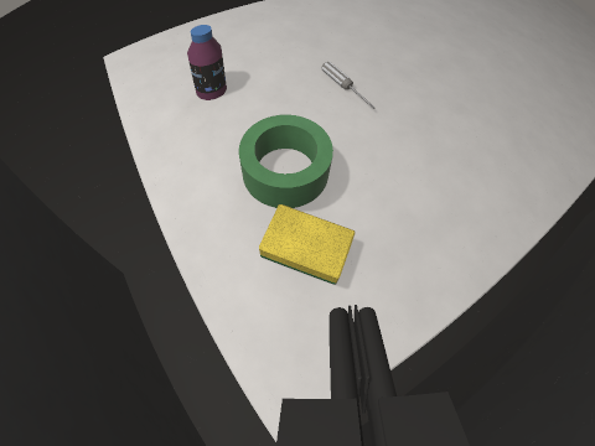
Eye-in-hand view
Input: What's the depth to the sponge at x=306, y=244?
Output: 0.372 m.
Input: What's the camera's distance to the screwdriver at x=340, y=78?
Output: 0.515 m.
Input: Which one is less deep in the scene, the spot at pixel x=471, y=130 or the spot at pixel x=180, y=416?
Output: The spot at pixel x=471, y=130.
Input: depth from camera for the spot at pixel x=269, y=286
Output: 0.377 m.
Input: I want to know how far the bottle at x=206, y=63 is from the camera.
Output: 0.442 m.
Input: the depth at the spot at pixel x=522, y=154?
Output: 0.488 m.
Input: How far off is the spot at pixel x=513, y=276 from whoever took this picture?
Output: 1.333 m.
